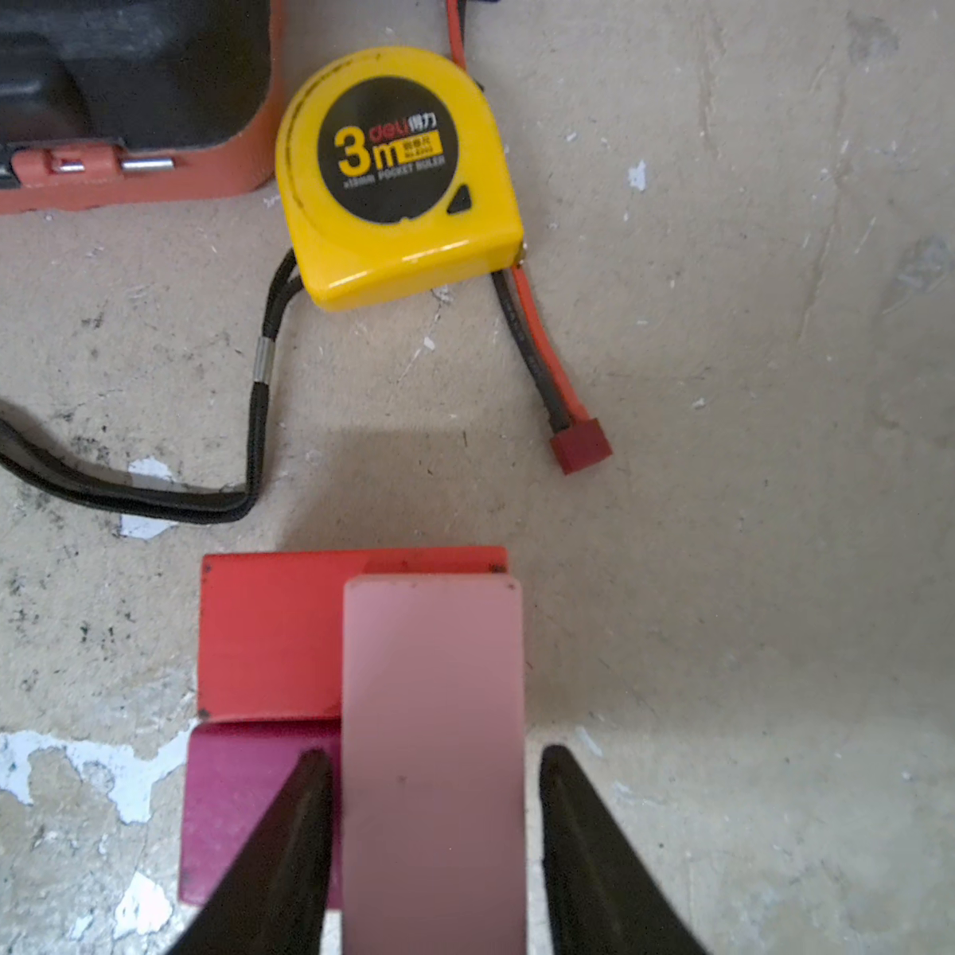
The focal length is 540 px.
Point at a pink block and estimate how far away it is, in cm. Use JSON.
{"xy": [430, 628], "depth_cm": 8.9}
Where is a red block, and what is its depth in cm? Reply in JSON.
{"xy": [271, 598], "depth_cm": 10.3}
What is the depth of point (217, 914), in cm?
6.1
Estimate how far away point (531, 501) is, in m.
0.149
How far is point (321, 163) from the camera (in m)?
0.133
